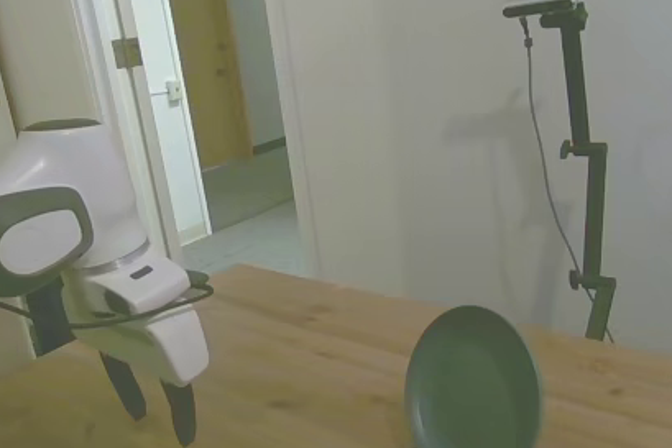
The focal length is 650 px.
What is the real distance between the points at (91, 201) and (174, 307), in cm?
12.4
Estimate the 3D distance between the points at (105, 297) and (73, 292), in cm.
4.3
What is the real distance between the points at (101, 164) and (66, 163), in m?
0.030
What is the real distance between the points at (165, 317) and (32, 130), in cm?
20.4
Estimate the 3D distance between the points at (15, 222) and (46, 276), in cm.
5.3
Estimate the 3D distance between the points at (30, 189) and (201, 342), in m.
0.207
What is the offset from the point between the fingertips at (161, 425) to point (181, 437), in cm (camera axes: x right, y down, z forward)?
3.1, -0.3, -4.0
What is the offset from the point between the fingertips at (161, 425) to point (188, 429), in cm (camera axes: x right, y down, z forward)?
3.7, -0.9, -3.5
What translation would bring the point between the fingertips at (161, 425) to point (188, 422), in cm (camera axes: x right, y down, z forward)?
3.7, -1.7, -3.8
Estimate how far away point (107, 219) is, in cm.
58.7
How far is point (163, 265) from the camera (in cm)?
62.1
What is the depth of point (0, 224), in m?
0.504
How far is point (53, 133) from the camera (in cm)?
55.9
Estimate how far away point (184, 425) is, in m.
0.666
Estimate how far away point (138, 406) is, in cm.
72.9
